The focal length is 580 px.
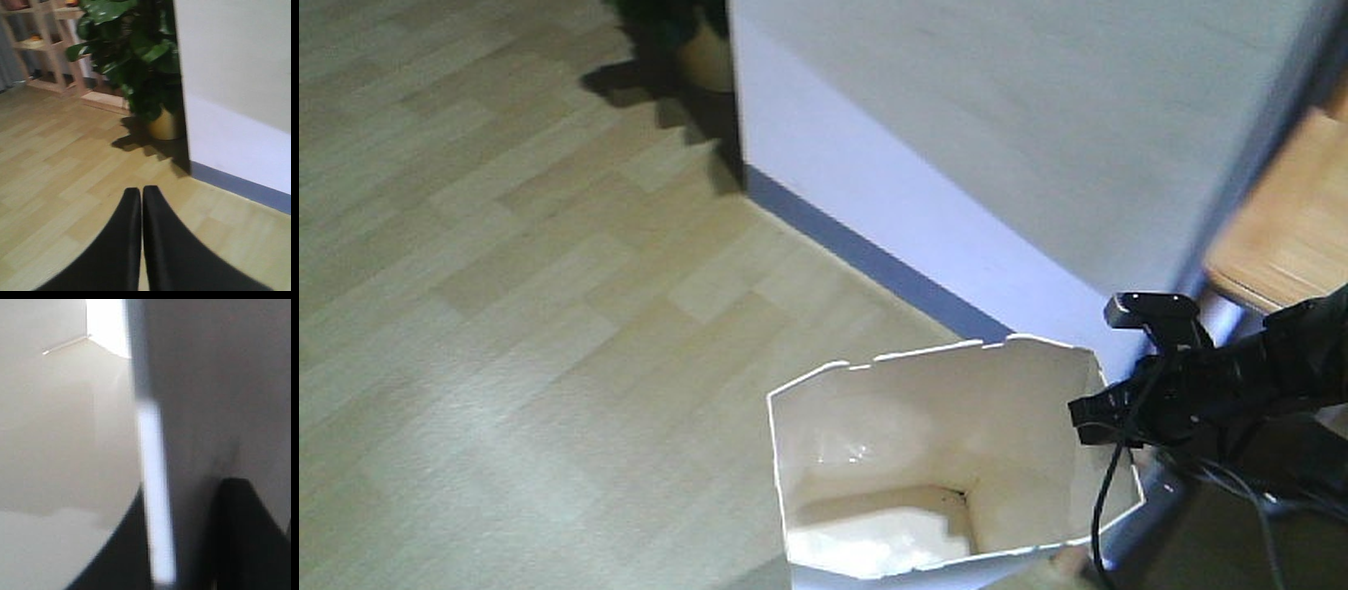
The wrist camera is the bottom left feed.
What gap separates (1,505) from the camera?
37.3 centimetres

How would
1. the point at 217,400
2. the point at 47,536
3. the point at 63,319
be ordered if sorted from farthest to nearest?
the point at 63,319 > the point at 47,536 > the point at 217,400

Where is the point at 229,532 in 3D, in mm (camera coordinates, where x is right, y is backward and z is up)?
(14, -98, -14)

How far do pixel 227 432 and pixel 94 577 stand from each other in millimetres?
56

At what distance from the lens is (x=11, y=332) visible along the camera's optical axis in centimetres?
50.7

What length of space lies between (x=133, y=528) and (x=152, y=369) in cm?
2.7

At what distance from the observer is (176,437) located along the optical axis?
9.6 cm

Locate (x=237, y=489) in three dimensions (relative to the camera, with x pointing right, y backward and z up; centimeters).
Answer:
(1.7, -11.0, -0.8)

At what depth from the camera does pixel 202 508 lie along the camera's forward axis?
4.27 inches

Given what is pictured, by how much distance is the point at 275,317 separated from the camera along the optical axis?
164 millimetres

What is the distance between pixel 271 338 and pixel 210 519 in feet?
0.233

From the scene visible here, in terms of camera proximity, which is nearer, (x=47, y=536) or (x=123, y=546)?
(x=123, y=546)

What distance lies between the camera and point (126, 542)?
92 millimetres

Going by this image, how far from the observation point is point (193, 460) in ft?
0.342

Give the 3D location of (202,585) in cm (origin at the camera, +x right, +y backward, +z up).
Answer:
(1.1, -11.2, -2.6)

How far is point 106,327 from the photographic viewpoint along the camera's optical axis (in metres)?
0.658

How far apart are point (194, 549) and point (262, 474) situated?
0.071m

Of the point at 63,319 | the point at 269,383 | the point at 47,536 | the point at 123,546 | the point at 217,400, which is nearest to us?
the point at 123,546

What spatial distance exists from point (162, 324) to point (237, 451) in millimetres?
59

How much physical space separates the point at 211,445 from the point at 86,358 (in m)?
0.507

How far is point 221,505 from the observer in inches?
4.24
